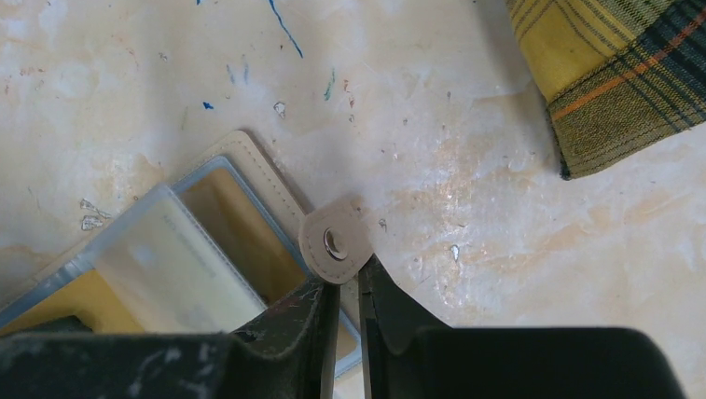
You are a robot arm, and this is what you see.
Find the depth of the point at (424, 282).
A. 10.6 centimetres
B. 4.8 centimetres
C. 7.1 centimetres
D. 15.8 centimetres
D.
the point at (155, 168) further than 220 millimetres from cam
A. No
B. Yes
A.
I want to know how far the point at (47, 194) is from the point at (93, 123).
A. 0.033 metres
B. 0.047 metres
A.
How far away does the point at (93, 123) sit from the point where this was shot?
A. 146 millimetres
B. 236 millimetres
A.
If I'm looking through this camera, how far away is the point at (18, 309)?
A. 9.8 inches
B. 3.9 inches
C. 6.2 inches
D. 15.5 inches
C.
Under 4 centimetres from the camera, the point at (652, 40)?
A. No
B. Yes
A.
